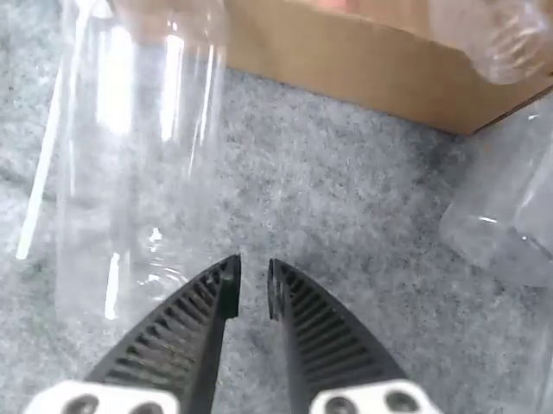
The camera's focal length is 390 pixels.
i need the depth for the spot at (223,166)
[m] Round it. Approx. 0.15 metres
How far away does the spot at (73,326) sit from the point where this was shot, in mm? Approx. 135 millimetres
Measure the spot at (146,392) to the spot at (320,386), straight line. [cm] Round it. Approx. 3 centimetres
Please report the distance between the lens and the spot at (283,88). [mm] Approx. 159 millimetres
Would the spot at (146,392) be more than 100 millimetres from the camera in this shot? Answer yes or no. No
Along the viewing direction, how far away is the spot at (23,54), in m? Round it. Approx. 0.15 metres
